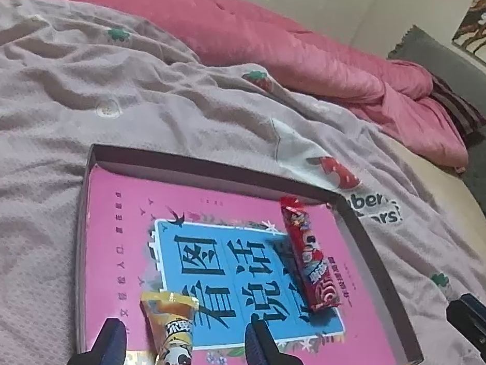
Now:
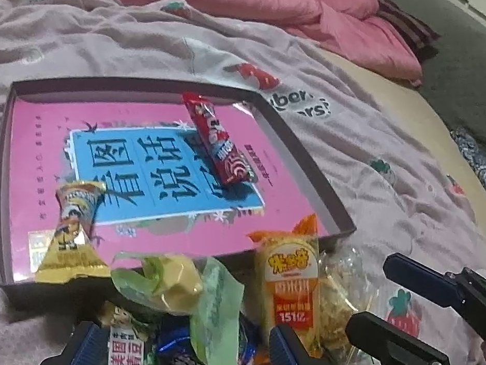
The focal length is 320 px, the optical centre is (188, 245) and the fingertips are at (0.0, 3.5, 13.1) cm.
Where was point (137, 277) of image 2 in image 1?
out of view
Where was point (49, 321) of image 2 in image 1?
out of view
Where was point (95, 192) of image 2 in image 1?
[191, 316]
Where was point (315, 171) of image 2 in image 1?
[393, 294]
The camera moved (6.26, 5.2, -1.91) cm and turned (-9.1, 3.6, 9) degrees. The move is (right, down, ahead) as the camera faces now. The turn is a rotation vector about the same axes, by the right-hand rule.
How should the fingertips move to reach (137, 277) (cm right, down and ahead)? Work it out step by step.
Match in image 1: out of view, so can't triangulate
Depth by eye ≈ 16.1 cm
Right of the camera = (x - centre x) × depth / focal length = (137 - 188) × 16.1 / 320 = -2.6 cm
Down from the camera = (y - centre y) × depth / focal length = (277 - 245) × 16.1 / 320 = 1.6 cm
Offset = (right, down, depth) - fingertips = (-2.6, 1.6, 16.1) - (0.0, 3.5, 13.1) = (-2.6, -1.9, 3.0) cm
Would closing now pinch that exact spot? no
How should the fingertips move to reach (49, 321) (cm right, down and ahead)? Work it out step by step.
Match in image 1: out of view, so can't triangulate
Depth by eye ≈ 17.8 cm
Right of the camera ≈ -8.4 cm
Down from the camera ≈ 4.7 cm
Offset = (right, down, depth) - fingertips = (-8.4, 4.7, 17.8) - (0.0, 3.5, 13.1) = (-8.4, 1.2, 4.7) cm
Would closing now pinch that exact spot? no
